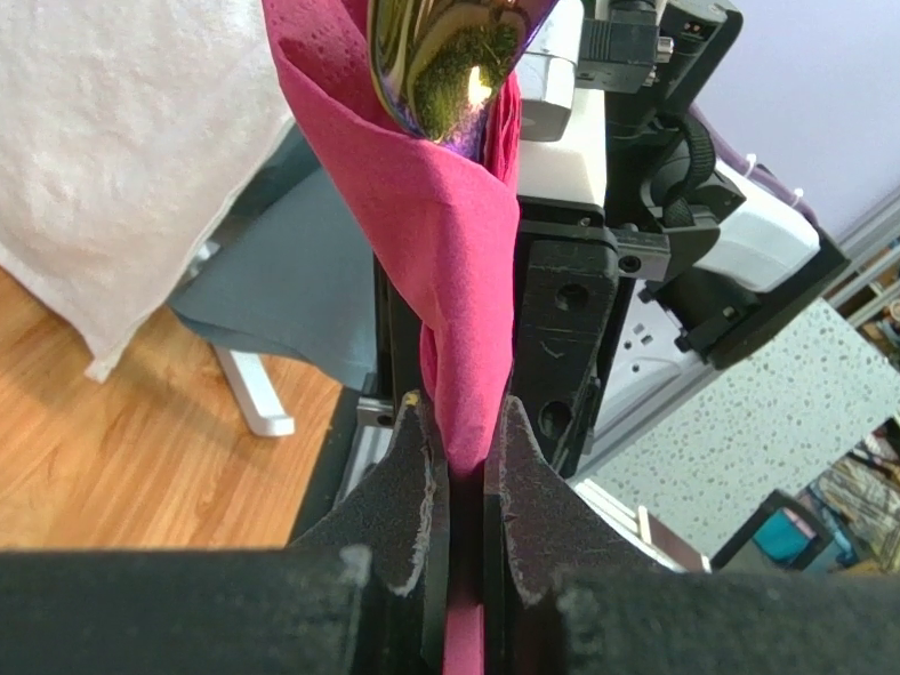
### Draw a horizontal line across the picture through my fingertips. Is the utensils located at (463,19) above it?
yes

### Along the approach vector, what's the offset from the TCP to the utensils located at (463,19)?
1.8 cm

